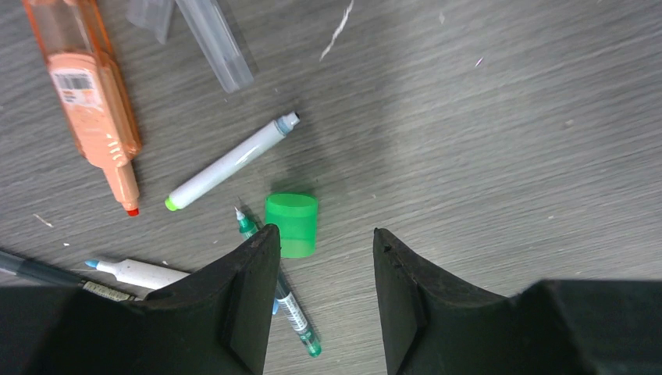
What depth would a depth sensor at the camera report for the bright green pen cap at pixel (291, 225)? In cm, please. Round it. 16 centimetres
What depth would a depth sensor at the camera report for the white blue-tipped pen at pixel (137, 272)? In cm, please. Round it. 19 centimetres
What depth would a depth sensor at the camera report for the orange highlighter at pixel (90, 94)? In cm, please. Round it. 14 centimetres
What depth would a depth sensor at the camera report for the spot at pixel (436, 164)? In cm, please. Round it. 17 centimetres
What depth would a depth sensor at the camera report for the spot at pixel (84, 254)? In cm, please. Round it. 20 centimetres
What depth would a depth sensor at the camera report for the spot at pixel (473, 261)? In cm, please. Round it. 20 centimetres
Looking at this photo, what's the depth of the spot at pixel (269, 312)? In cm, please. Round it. 12 centimetres
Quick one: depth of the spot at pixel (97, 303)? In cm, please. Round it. 4 centimetres
